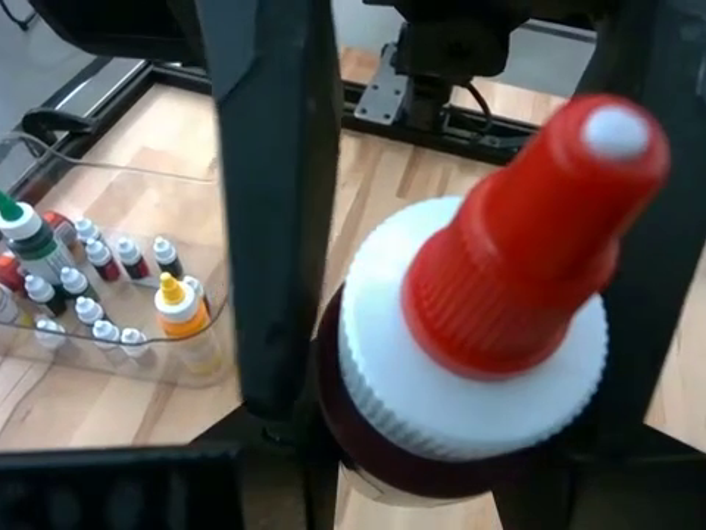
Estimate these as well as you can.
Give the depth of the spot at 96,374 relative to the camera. 40.8cm
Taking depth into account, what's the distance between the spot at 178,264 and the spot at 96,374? 11.8cm
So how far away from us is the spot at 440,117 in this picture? 58.9cm
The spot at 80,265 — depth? 46.2cm
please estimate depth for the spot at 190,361 38.0cm
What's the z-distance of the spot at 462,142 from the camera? 58.7cm
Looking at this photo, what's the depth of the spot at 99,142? 57.5cm
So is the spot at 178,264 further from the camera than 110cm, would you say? Nope
